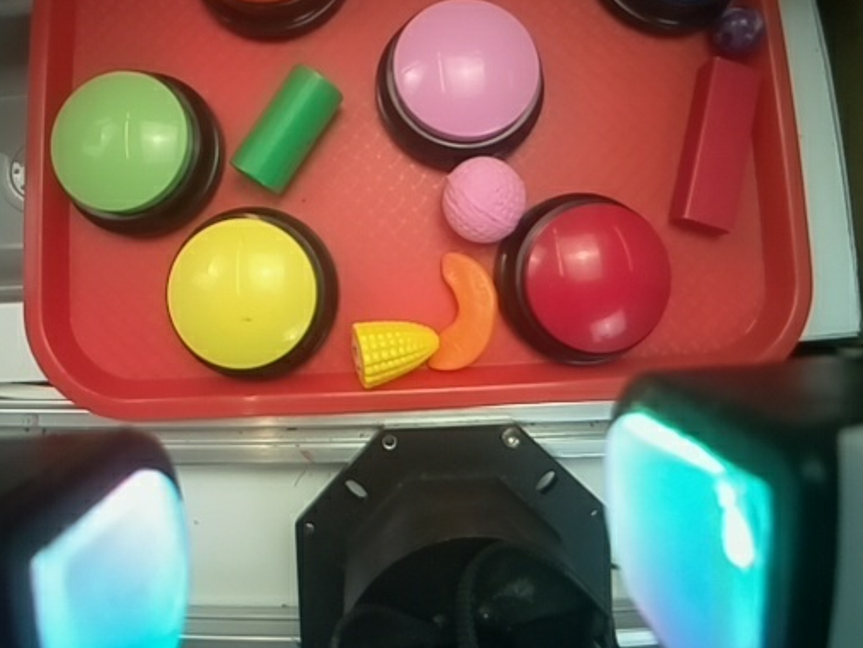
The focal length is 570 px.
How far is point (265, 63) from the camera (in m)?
0.30
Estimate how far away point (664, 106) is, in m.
0.31
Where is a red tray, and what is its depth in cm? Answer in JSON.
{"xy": [69, 340], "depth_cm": 28.7}
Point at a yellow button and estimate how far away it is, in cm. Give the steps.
Pixel: (244, 294)
Opposite edges: (187, 347), (294, 240)
Size in pixels = √((294 - 187)² + (347 - 240)²) = 151 px
Actual size ≈ 7.1 cm
Distance = focal length · actual size / size in pixels = 570 · 7.1 / 151 = 26.8 cm
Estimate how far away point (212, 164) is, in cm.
28.7
